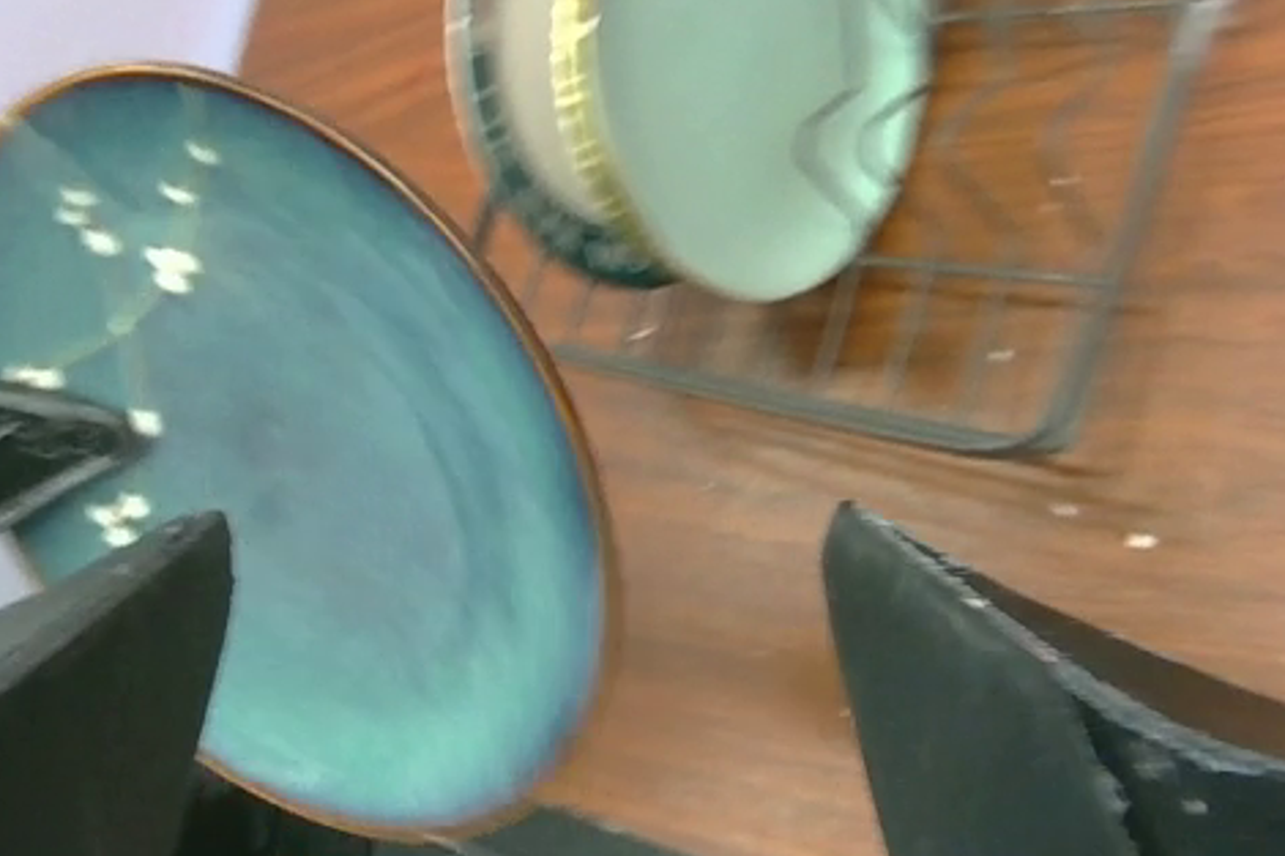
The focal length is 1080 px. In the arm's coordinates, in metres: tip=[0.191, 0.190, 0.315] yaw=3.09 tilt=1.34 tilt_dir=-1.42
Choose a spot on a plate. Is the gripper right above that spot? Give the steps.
Plate: pixel (179, 252)
Going straight down, the gripper lands at: (1094, 719)
Gap right in the picture: about -0.126 m
Gap up in the picture: about 0.099 m
Picture right, in the arm's axes = (cos(yaw), sin(yaw)) = (cos(3.09), sin(3.09)) = (-0.999, 0.052)
Picture up, in the arm's axes = (-sin(yaw), cos(yaw)) = (-0.052, -0.999)
Move = gap right * picture right + gap up * picture up = -0.126 * (-0.999, 0.052) + 0.099 * (-0.052, -0.999) = (0.121, -0.105) m
Goal = tip + move = (0.191, 0.190) + (0.121, -0.105) = (0.312, 0.085) m
Distance to move = sqrt(0.121^2 + (-0.105)^2) = 0.160 m
Lined up (within 0.02 m)? 0.160 >= 0.02, so no
